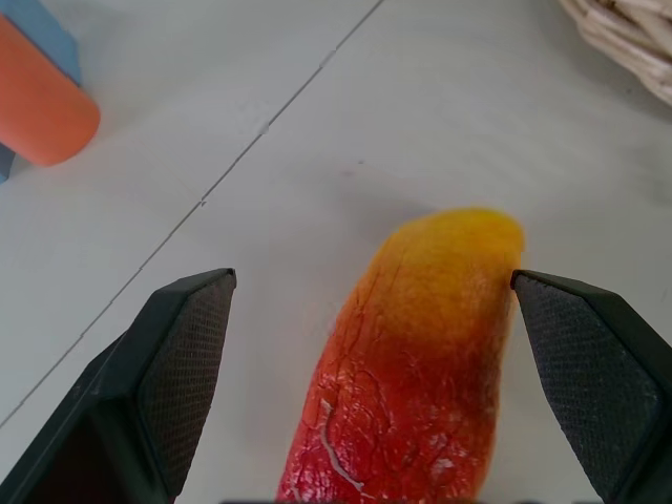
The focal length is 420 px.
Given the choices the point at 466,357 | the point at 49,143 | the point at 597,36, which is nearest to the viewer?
the point at 466,357

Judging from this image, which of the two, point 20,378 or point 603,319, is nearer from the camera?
point 603,319

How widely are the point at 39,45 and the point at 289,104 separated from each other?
0.496ft

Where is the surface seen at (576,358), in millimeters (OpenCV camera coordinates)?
(45, 20, 77)

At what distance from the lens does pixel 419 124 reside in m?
0.18

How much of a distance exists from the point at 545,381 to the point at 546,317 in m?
0.01

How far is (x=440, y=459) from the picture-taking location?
84 mm

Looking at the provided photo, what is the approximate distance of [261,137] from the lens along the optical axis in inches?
7.82

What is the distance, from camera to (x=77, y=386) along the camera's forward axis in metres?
0.06

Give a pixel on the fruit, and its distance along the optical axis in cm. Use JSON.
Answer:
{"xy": [421, 356], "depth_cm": 9.2}

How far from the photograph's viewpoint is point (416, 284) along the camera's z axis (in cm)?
10.2

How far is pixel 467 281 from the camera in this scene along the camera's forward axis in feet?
0.33

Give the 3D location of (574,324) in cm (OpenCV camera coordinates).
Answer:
(4.5, 1.4, 7.7)

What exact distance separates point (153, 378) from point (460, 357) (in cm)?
6.3

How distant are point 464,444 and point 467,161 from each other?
0.11 meters

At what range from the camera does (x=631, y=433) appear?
62 mm

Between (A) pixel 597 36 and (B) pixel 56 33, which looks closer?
(A) pixel 597 36

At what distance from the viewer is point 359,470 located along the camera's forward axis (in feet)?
0.28
